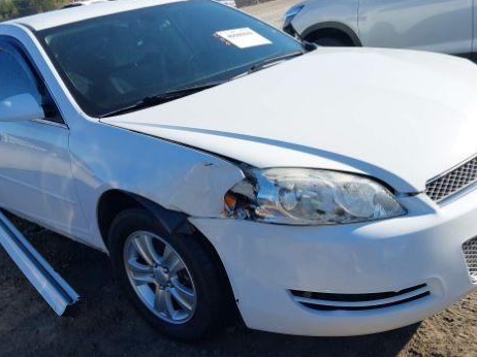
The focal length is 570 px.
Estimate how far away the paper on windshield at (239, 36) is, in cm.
377.3
